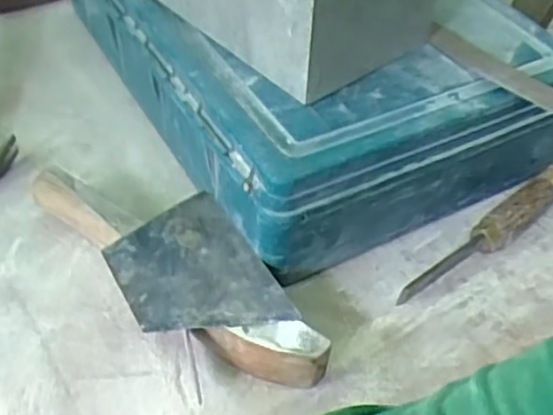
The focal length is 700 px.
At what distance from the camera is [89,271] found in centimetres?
54.3

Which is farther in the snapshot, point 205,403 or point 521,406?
point 205,403

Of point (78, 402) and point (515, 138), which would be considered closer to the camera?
point (78, 402)

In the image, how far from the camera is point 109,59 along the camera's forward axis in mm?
731

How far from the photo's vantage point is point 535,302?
1.751 ft

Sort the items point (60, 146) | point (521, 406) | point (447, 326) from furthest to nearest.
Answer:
point (60, 146) → point (447, 326) → point (521, 406)

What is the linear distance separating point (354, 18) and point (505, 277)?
0.238m

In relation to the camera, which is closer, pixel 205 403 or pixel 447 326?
pixel 205 403

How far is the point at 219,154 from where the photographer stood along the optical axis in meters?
0.491

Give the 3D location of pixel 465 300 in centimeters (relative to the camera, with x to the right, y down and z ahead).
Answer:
(14.7, 7.2, 53.5)

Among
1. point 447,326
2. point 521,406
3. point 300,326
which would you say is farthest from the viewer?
point 447,326

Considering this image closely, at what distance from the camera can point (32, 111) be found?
0.683 metres

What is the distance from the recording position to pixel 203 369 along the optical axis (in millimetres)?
482

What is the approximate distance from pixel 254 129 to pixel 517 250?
0.249 meters

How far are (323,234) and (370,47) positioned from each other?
146mm

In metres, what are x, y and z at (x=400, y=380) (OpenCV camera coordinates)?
(0.086, 0.121, 0.480)

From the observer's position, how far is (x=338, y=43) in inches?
19.32

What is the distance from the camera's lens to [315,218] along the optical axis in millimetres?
482

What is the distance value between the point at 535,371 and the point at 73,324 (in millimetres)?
343

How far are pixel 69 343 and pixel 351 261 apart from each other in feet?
0.720

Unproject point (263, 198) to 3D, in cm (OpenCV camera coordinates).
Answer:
(-0.8, -0.6, 46.6)

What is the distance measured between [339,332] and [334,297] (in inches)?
1.35

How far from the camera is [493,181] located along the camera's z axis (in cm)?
58.9
